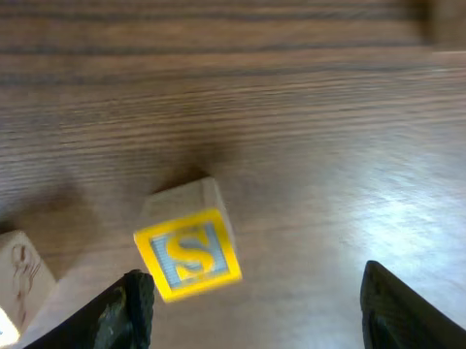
| jaw alignment to the wooden cube at <183, 237> | 2 cm left; 1 cm up |
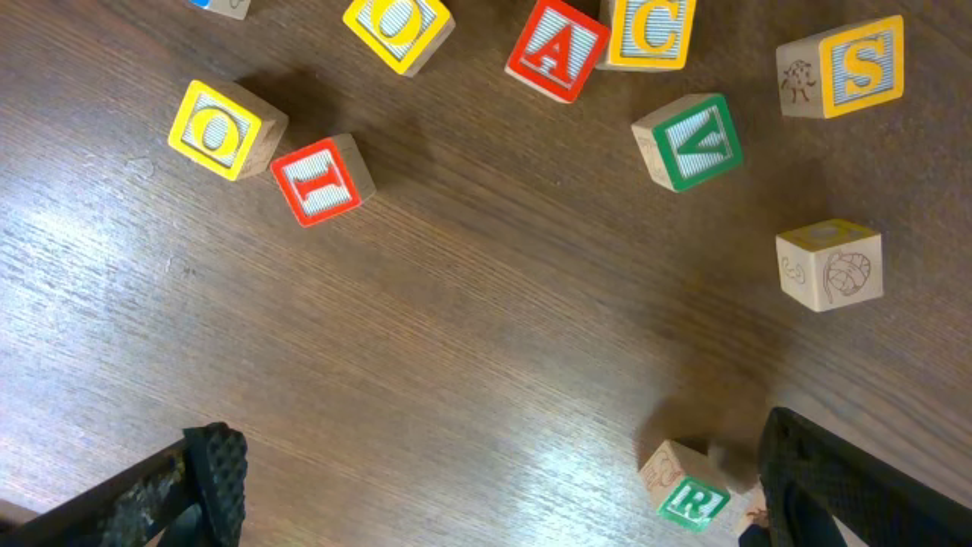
| jaw alignment to the red-faced cube at <562, 43> | 3 cm right; 7 cm up |
